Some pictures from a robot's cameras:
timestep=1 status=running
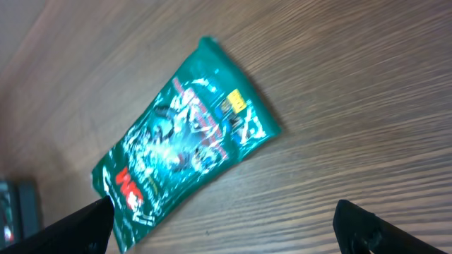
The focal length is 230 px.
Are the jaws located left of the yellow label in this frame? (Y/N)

Y

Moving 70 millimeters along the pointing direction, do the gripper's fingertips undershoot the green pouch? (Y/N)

Y

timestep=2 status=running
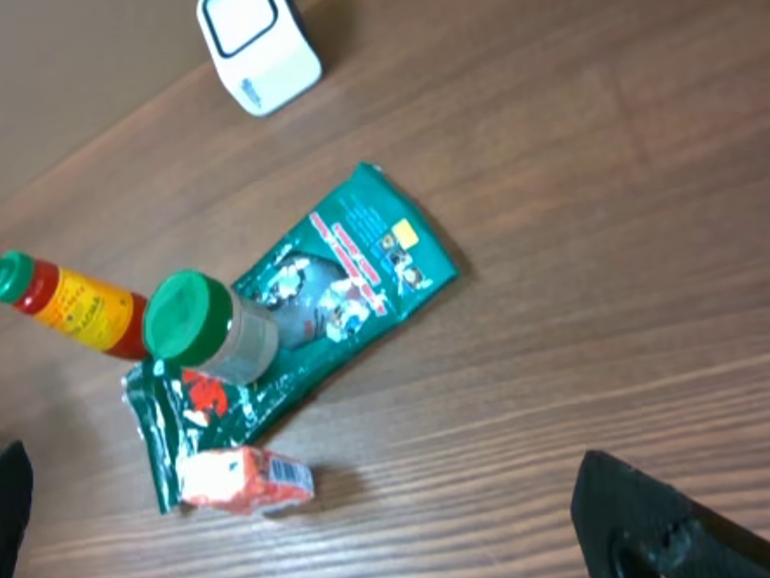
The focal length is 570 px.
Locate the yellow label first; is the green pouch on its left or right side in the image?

Right

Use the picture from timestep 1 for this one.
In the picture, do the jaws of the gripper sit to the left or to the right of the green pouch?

Right

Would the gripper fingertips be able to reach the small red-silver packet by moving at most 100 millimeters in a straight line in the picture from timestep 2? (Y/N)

N

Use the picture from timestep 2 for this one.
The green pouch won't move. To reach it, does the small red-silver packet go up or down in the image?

Up

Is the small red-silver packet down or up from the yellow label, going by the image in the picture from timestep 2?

Down

